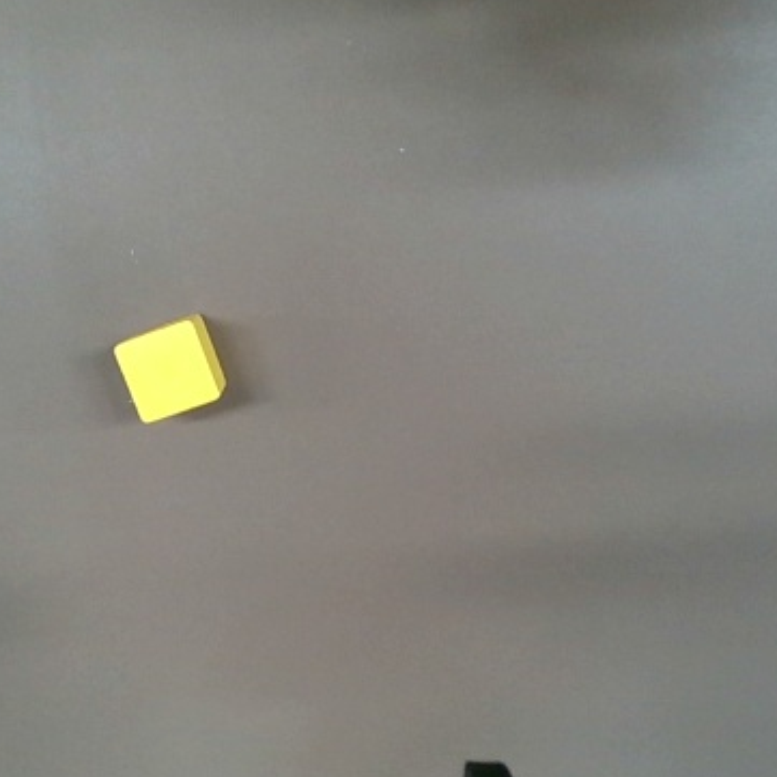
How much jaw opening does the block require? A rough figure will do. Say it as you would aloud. Six centimetres
